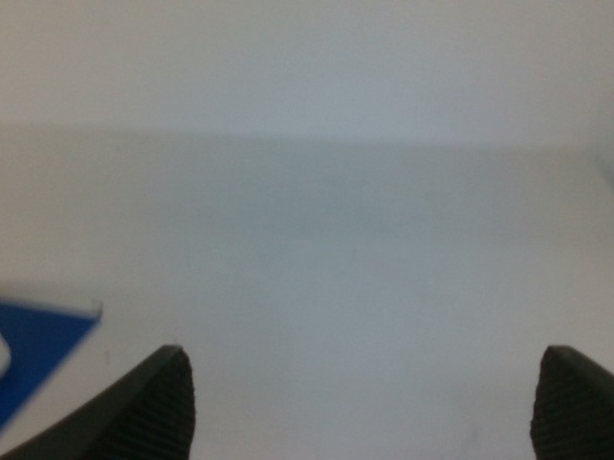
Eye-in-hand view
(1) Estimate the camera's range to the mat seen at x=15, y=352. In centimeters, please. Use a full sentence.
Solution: The mat seen at x=15, y=352 lies at roughly 36.2 centimeters from the camera.
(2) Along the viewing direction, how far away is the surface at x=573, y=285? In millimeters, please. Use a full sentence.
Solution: The z-distance from the camera to the surface at x=573, y=285 is 407 millimeters.
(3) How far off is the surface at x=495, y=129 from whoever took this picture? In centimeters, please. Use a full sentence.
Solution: The estimated depth of the surface at x=495, y=129 from the camera is 60.6 centimeters.
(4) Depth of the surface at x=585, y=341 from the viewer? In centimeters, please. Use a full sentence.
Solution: Relative to the camera, the surface at x=585, y=341 sits at a depth of 35.8 centimeters.
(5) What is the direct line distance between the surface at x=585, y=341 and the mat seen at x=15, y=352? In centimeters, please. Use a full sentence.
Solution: distance from the surface at x=585, y=341 to the mat seen at x=15, y=352 is roughly 35.1 centimeters
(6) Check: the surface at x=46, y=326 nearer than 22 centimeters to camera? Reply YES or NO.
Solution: NO
